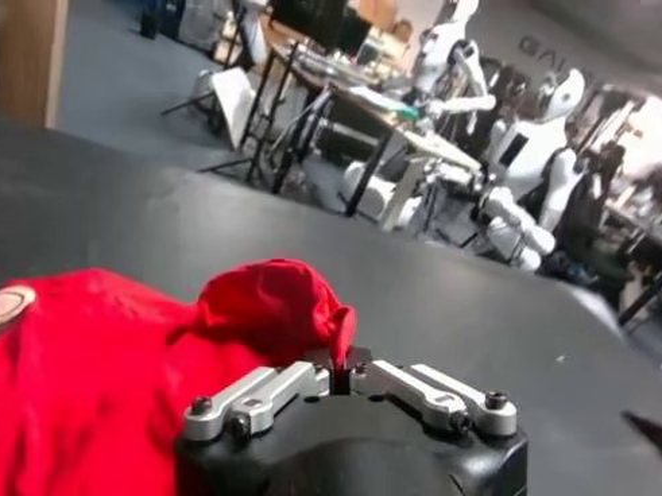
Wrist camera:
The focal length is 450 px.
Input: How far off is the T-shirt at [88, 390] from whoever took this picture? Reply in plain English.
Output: Approximately 24.1 centimeters.
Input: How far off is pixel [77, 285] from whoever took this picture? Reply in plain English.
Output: Approximately 29.8 centimeters.
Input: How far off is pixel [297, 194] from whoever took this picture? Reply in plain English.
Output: Approximately 286.3 centimeters.
